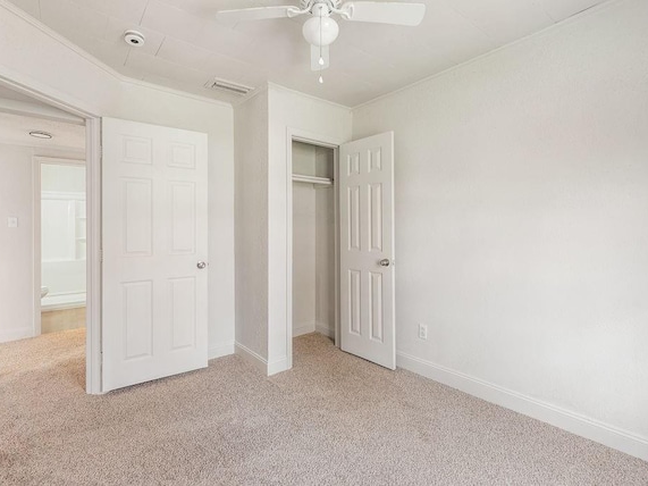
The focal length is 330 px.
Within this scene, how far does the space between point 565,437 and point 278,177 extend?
262cm

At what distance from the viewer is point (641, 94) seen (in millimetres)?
1788

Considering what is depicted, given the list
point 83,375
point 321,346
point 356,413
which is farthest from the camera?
point 321,346

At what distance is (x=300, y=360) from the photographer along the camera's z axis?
3.07m

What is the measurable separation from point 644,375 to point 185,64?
3424 mm

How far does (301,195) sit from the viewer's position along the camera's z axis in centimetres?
380

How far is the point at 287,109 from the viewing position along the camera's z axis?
9.54ft

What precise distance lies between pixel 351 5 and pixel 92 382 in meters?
2.93

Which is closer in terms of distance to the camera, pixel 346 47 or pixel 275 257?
pixel 346 47

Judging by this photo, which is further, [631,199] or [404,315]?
[404,315]

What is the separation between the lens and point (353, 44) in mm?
2190

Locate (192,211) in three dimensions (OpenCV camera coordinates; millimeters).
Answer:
(-1135, -268, 2824)

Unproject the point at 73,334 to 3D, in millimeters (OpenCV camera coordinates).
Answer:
(-2903, 1055, 3756)

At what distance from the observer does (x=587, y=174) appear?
197 cm

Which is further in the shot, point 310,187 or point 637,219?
point 310,187

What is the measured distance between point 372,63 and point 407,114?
1.98 feet

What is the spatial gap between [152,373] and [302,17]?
273 centimetres

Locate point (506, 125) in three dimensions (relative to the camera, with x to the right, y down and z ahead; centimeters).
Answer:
(123, -79, 229)

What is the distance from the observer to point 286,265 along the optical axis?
292 centimetres

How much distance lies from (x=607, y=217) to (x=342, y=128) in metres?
2.24

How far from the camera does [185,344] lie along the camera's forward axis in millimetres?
2797

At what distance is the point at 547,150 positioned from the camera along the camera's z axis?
2104 mm

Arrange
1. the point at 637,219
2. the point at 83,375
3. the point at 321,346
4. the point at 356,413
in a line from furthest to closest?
the point at 321,346
the point at 83,375
the point at 356,413
the point at 637,219
